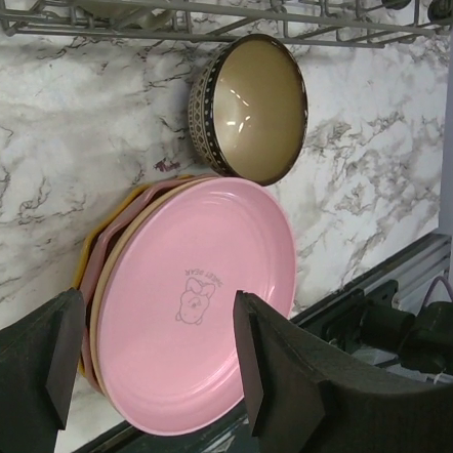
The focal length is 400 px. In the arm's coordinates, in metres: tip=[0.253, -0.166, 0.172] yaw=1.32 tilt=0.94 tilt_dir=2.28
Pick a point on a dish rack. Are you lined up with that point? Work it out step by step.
Dish rack: at (320, 23)
Going straight down, the gripper lands at: (22, 250)
Error right in the image ≈ 0.182 m
Error up in the image ≈ 0.157 m
Image right, in the arm's axes = (cos(yaw), sin(yaw)) = (cos(1.32), sin(1.32)) = (0.248, 0.969)
Image up, in the arm's axes = (-sin(yaw), cos(yaw)) = (-0.969, 0.248)
Move = error right × image right + error up × image up = 0.182 × (0.248, 0.969) + 0.157 × (-0.969, 0.248) = (-0.107, 0.215) m
Goal = tip + move = (0.253, -0.166) + (-0.107, 0.215) = (0.146, 0.049) m
Length of the move = √((-0.107)² + 0.215²) = 0.240 m
Lined up (within 0.02 m)? 0.240 ≥ 0.02, so no
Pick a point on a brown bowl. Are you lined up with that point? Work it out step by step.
Brown bowl: at (249, 97)
Going straight down, the gripper lands at: (22, 250)
Error right in the image ≈ 0.192 m
Error up in the image ≈ 0.120 m
Image right, in the arm's axes = (cos(yaw), sin(yaw)) = (cos(1.32), sin(1.32)) = (0.248, 0.969)
Image up, in the arm's axes = (-sin(yaw), cos(yaw)) = (-0.969, 0.248)
Move = error right × image right + error up × image up = 0.192 × (0.248, 0.969) + 0.120 × (-0.969, 0.248) = (-0.069, 0.216) m
Goal = tip + move = (0.253, -0.166) + (-0.069, 0.216) = (0.184, 0.050) m
Length of the move = √((-0.069)² + 0.216²) = 0.227 m
Lined up (within 0.02 m)? 0.227 ≥ 0.02, so no
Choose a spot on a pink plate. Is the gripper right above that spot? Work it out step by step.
Pink plate: at (219, 240)
Going straight down, the gripper lands at: (22, 250)
Error right in the image ≈ 0.136 m
Error up in the image ≈ 0.001 m
Image right, in the arm's axes = (cos(yaw), sin(yaw)) = (cos(1.32), sin(1.32)) = (0.248, 0.969)
Image up, in the arm's axes = (-sin(yaw), cos(yaw)) = (-0.969, 0.248)
Move = error right × image right + error up × image up = 0.136 × (0.248, 0.969) + 0.001 × (-0.969, 0.248) = (0.033, 0.132) m
Goal = tip + move = (0.253, -0.166) + (0.033, 0.132) = (0.286, -0.034) m
Length of the move = √(0.033² + 0.132²) = 0.136 m
Lined up (within 0.02 m)? 0.136 ≥ 0.02, so no
